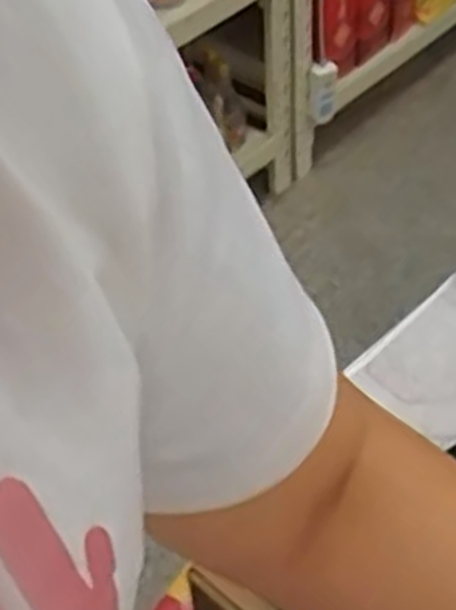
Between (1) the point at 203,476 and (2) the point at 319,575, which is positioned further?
(2) the point at 319,575

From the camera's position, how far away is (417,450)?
1.223 feet

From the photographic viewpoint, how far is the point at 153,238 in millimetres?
221

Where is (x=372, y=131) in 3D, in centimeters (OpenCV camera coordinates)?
(31.3, -37.6, 202.2)

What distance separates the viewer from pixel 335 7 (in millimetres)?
1823

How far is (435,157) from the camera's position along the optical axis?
196.0 centimetres

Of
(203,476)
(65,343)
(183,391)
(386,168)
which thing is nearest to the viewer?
(65,343)

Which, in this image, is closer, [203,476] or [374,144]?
[203,476]

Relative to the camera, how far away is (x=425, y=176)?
1.90m

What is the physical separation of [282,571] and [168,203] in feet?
0.63

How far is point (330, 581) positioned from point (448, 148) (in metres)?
1.73

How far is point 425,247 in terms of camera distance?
183.6 centimetres

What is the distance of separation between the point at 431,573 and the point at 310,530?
0.05 meters

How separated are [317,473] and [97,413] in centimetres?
17.8

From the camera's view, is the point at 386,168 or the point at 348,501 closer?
the point at 348,501

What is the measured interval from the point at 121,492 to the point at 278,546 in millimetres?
164

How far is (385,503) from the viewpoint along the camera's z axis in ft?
1.19

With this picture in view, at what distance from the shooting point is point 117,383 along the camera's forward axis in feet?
0.69

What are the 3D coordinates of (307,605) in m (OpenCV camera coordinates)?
(0.030, 0.111, 0.371)

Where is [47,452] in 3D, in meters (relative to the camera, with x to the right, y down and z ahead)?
(-0.036, 0.029, 0.197)

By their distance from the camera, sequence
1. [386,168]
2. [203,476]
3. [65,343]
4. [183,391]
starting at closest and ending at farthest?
[65,343], [183,391], [203,476], [386,168]

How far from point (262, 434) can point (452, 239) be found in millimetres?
1574

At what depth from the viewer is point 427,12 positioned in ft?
7.15
